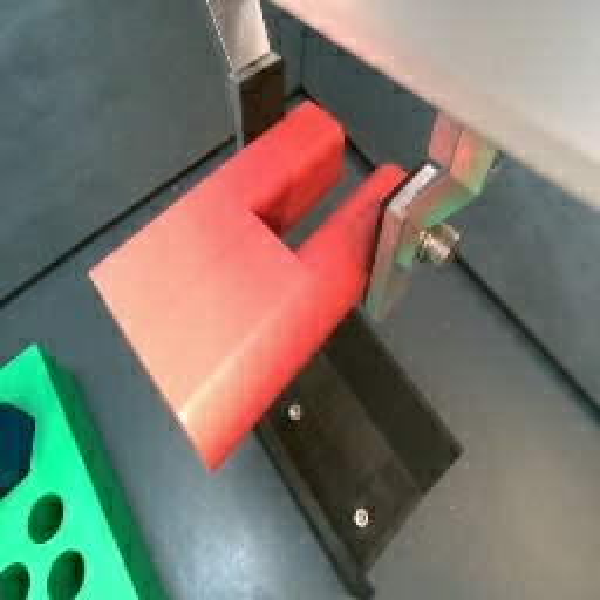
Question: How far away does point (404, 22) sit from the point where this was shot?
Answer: Looks like 6.6 centimeters.

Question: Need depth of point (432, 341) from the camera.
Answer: Depth: 32.7 centimeters.

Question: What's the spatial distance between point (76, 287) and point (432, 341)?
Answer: Best guess: 33.4 centimeters.

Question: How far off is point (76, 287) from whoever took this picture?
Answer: It's roughly 34.7 centimeters from the lens.

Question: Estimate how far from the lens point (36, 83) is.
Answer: Roughly 32.0 centimeters from the viewpoint.

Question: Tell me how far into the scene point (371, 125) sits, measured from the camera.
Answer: The camera is 38.9 centimeters from point (371, 125).

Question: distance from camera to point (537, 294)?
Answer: 31.5 centimeters from the camera.

